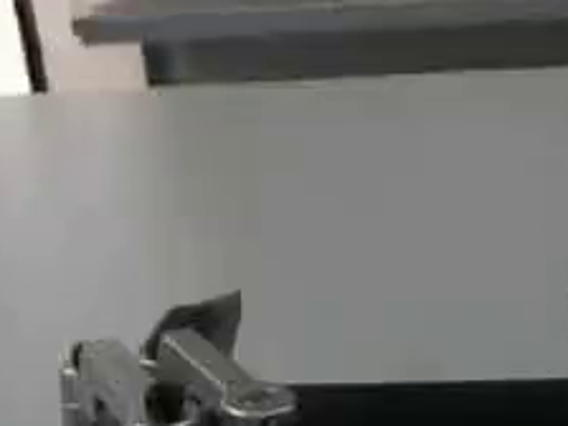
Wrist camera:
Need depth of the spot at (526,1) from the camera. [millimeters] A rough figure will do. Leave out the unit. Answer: 1075
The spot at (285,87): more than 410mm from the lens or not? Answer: Yes.
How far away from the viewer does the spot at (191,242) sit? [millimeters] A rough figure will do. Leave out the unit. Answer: 406
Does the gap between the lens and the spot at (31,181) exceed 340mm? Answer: Yes.
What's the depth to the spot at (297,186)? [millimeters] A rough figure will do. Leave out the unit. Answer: 450
